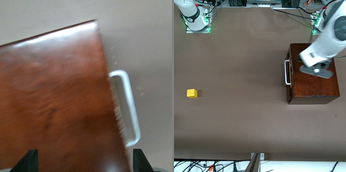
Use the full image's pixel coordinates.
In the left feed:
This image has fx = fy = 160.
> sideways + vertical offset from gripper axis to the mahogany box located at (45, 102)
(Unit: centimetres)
7.2 left, 3.6 up
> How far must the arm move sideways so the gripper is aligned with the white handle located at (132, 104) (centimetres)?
12.0 right
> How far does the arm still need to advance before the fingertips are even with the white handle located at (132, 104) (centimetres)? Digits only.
32.6
